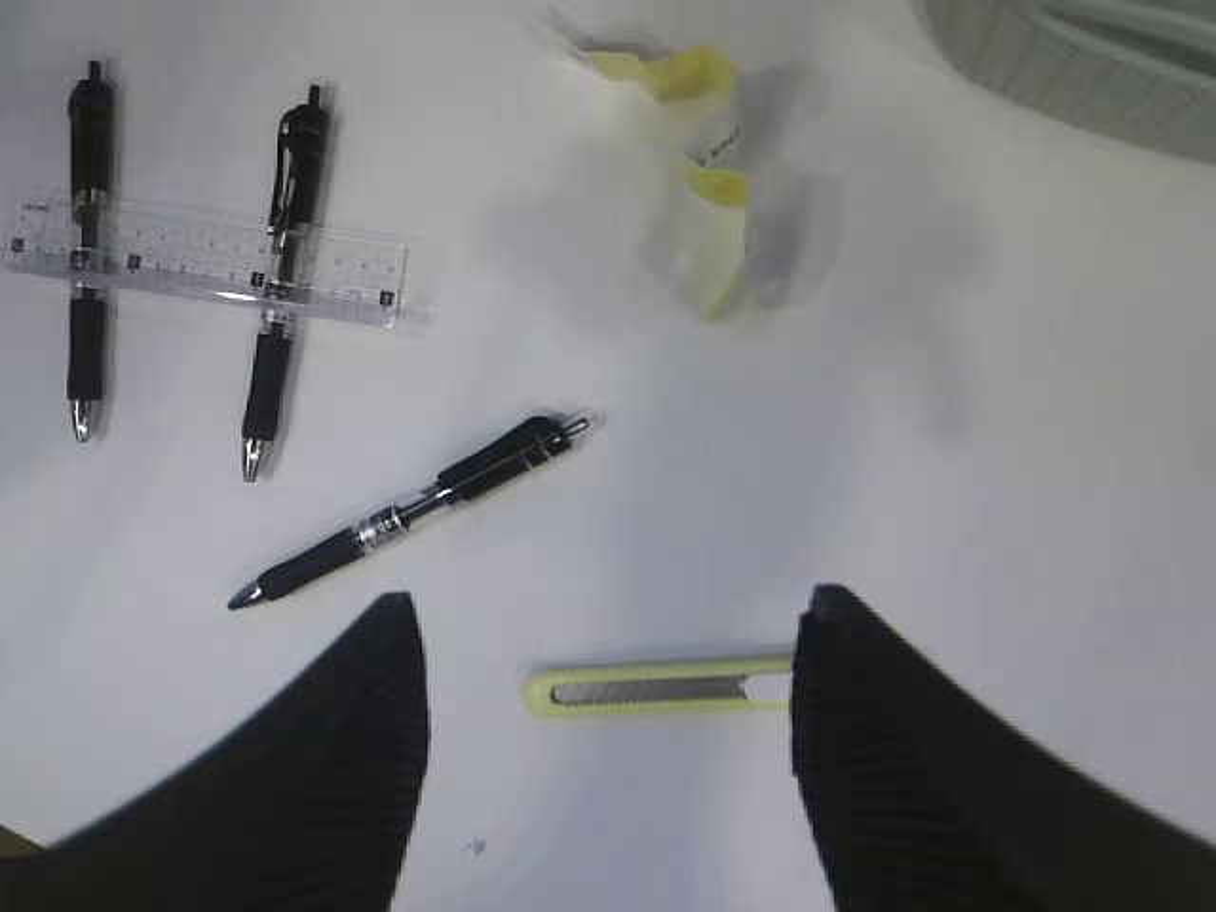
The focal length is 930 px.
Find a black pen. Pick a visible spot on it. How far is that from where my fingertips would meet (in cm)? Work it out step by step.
Where the fingertips would meet: pixel (601, 613), depth ≈ 12.1 cm
Black pen: pixel (90, 105), depth ≈ 36.0 cm
Forward = object depth − fingertip depth = 36.0 − 12.1 = 23.9 cm
Right of the fingertips ≈ -19.8 cm
Down from the fingertips ≈ -14.5 cm
Straight-line distance = √(forward² + right² + down²) = √(23.9² + (-19.8)² + (-14.5)²) = 34.3 cm
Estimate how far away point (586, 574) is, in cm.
32.4
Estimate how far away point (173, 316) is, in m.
0.359
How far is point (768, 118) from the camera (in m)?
0.323
